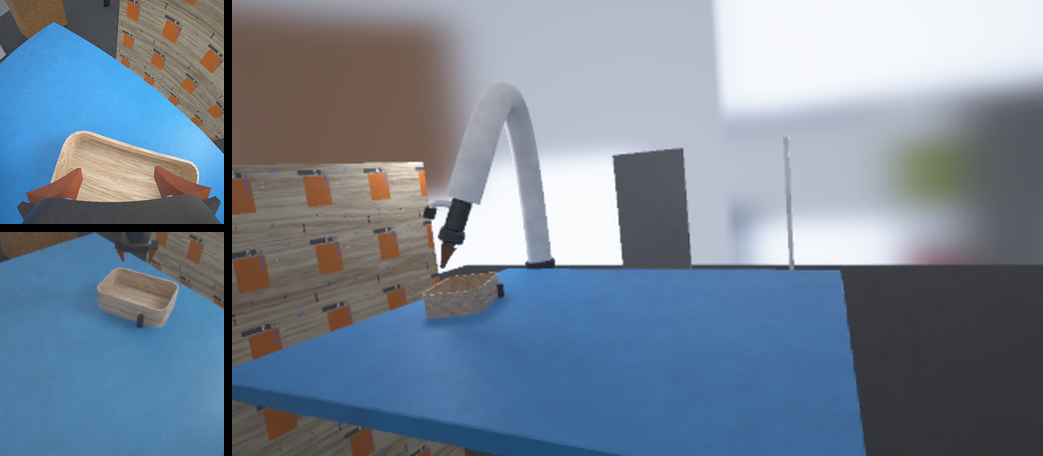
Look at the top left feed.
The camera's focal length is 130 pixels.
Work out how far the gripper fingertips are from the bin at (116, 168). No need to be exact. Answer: 9 centimetres from the fingertips.
